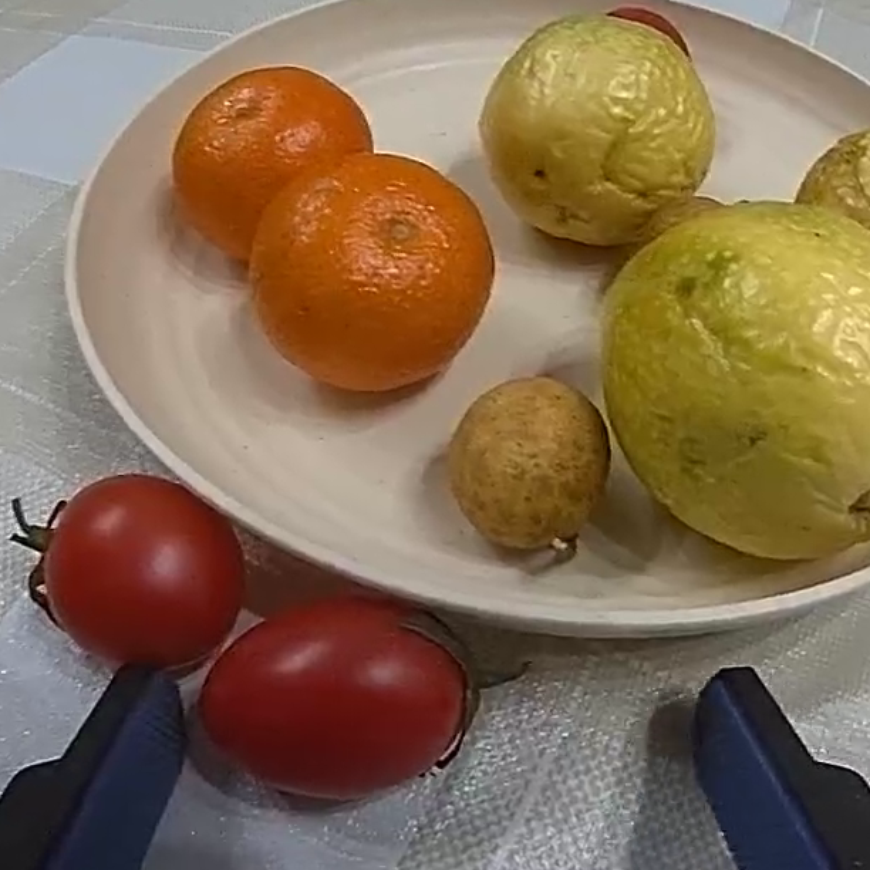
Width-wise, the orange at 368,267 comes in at 0.04m.
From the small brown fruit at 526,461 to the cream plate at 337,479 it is 0.04m.
